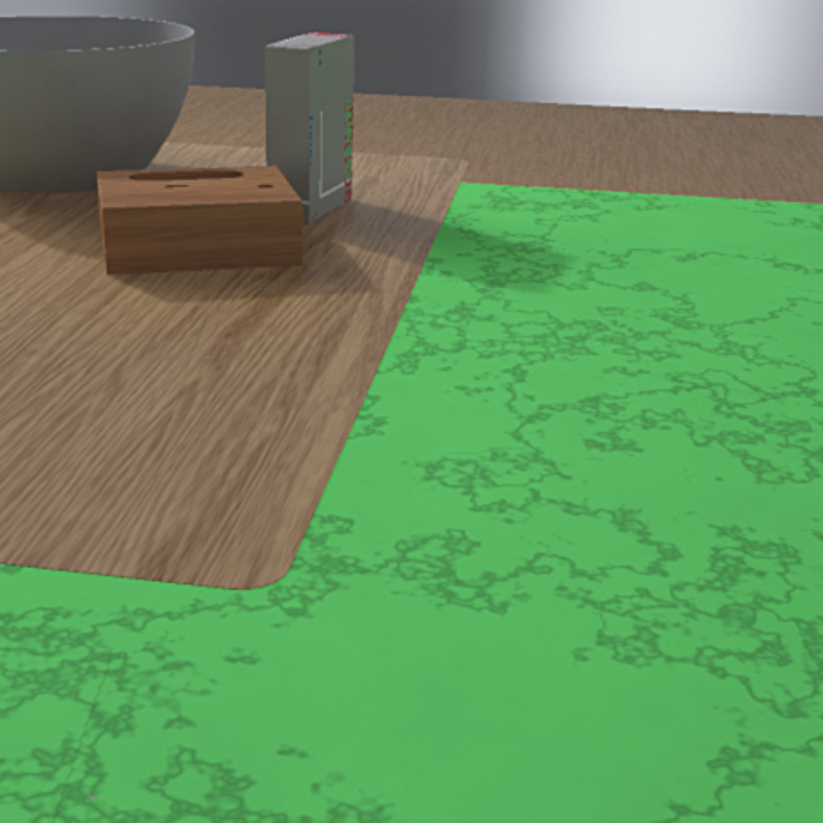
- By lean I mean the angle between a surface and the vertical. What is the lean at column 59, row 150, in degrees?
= 29
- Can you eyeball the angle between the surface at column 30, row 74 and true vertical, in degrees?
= 6
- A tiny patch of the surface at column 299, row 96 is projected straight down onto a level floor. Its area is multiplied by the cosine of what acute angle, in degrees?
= 90
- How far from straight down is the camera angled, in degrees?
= 66
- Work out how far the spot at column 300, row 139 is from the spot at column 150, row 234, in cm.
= 11.9
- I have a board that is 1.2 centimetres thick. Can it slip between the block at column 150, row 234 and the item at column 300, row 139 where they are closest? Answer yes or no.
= no
